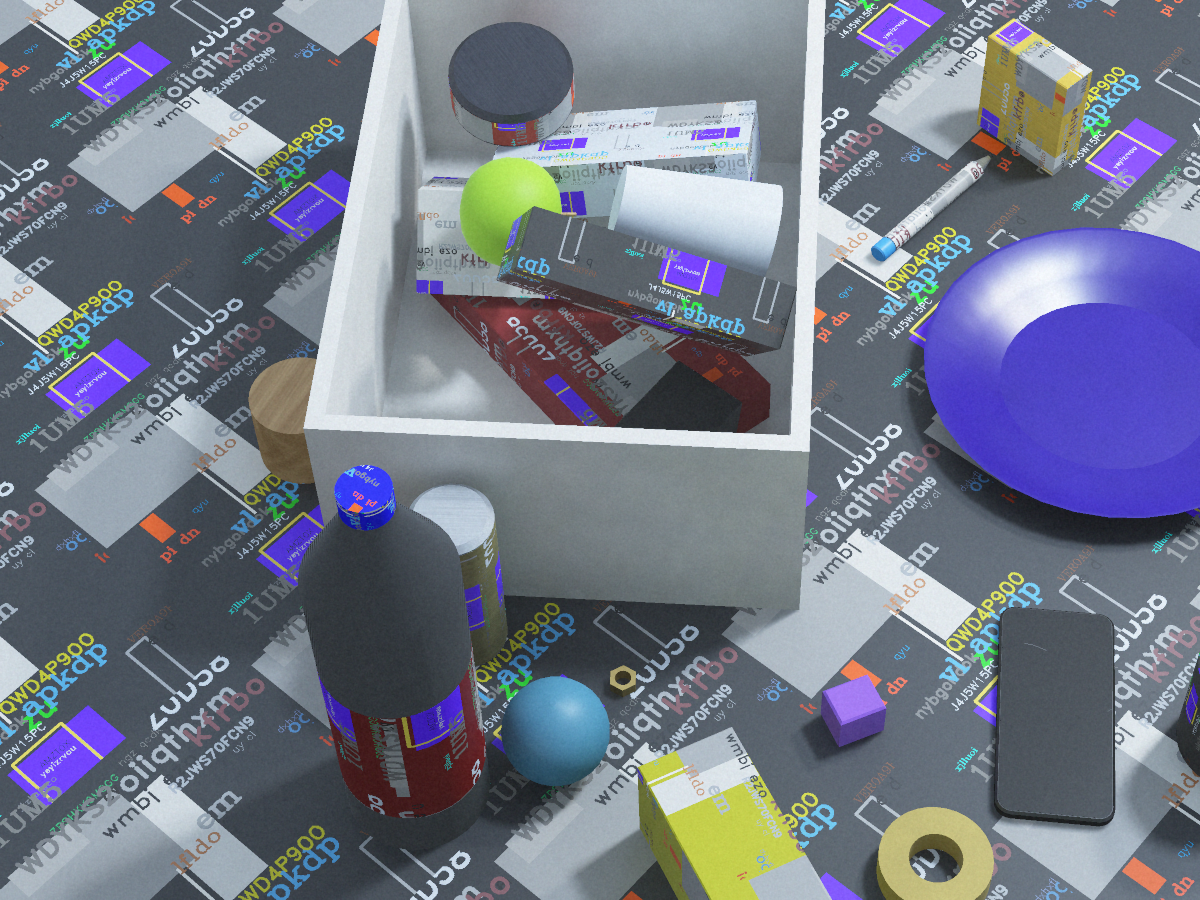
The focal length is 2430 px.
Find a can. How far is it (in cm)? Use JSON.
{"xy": [511, 84], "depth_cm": 164.1}
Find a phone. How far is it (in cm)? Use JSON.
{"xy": [1055, 717], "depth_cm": 149.9}
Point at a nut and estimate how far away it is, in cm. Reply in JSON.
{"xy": [623, 674], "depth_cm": 153.2}
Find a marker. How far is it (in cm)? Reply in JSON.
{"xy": [929, 209], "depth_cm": 174.8}
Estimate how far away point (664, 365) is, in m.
1.63
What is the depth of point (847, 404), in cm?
166.0
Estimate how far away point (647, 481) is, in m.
1.46
